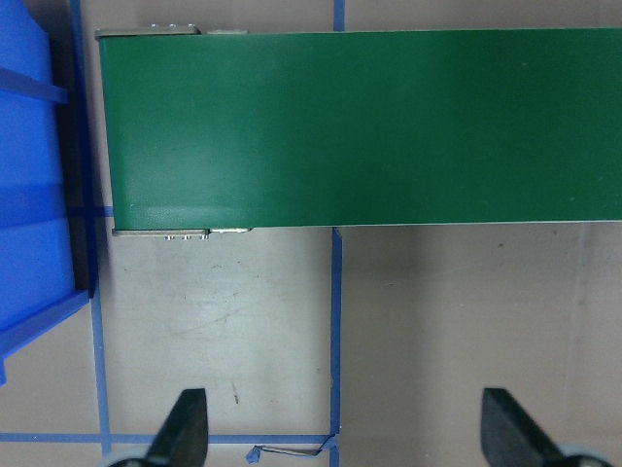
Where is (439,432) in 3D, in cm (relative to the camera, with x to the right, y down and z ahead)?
(13.2, 20.7, 47.3)

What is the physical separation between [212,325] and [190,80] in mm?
236

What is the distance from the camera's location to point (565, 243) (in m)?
0.443

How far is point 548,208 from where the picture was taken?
36.8 cm

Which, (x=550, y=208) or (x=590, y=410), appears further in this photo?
(x=590, y=410)

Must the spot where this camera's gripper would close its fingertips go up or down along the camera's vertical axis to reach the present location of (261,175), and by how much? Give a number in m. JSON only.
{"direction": "up", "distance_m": 0.106}

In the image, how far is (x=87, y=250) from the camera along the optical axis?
1.451 feet

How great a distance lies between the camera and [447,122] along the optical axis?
0.360m

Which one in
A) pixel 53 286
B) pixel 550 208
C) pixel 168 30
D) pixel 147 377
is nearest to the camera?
pixel 168 30

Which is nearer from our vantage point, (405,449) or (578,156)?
(578,156)

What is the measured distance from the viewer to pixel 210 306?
45.2 cm

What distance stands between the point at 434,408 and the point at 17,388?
1.423 ft

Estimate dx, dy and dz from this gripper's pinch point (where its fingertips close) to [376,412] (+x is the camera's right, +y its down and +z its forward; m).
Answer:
(0.053, 0.126, 0.309)

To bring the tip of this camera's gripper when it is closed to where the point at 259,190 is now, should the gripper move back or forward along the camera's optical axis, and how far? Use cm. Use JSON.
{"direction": "forward", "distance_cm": 20.6}

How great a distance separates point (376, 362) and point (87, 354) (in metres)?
0.295

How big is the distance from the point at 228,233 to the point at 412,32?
24.1 centimetres

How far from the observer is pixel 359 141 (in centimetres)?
36.2

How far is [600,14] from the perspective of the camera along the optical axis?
0.411 meters

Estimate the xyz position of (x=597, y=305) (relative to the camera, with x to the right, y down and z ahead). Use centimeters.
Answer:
(28.5, 7.0, 45.3)

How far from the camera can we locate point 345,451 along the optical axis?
0.476 m

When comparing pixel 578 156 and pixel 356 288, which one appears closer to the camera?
pixel 578 156

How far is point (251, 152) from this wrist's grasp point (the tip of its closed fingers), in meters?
0.245

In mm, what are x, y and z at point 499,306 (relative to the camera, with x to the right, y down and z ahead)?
(186, 72, 452)

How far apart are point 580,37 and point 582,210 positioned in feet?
0.446

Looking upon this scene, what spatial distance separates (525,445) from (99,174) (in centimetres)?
42.4

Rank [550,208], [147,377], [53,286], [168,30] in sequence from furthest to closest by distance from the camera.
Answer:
[147,377] > [53,286] > [550,208] > [168,30]

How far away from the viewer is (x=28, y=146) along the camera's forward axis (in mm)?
373
